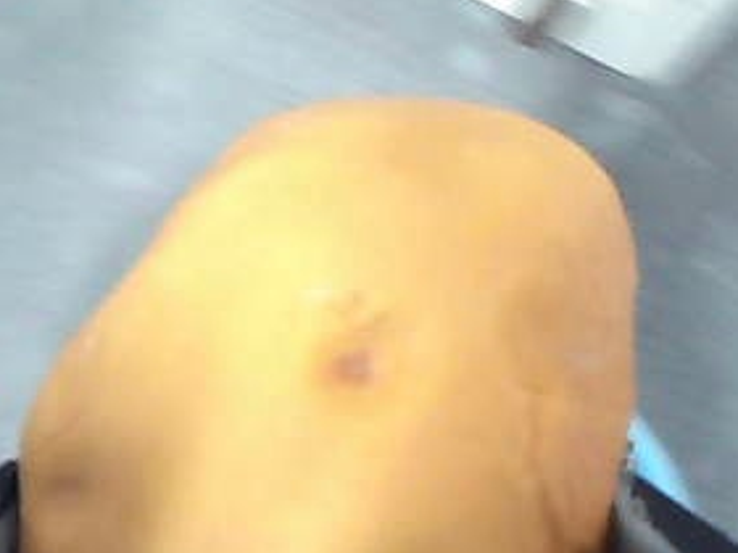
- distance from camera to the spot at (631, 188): 31.7 cm.
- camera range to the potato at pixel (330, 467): 10.4 cm.
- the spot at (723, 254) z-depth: 31.5 cm.
